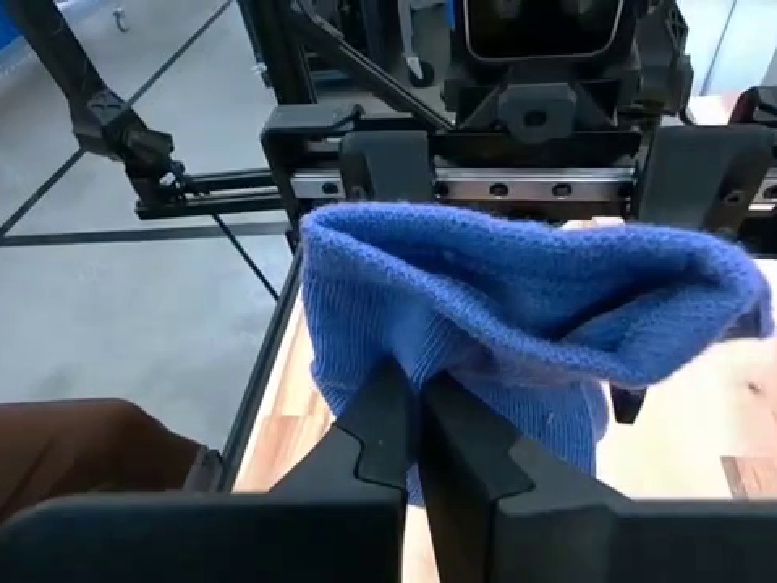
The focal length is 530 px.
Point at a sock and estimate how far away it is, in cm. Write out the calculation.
Location: (457, 365)
Edges: (307, 320), (694, 356)
Span in the image = √((694 − 307)² + (356 − 320)²) = 389 px
True span ≈ 6.7 cm
Distance from the camera = focal length × true span / span in the image = 530 × 6.7 / 389 = 9.1 cm
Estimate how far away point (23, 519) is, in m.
0.035
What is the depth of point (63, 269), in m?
2.064
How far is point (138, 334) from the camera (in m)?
1.712
